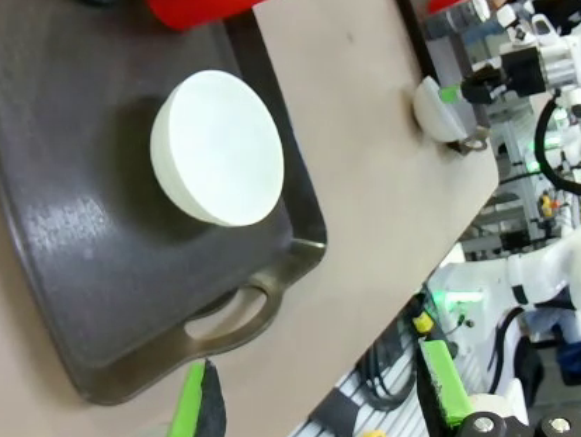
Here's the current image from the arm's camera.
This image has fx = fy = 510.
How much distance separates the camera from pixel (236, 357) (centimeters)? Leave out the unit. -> 42.7
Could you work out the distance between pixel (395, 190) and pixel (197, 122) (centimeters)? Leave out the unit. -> 45.8
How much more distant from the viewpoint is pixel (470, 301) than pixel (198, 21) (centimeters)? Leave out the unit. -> 76.6
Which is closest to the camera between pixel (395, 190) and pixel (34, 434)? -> pixel (34, 434)
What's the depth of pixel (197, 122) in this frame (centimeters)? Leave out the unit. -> 33.5
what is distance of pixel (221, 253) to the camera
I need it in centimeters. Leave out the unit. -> 42.4
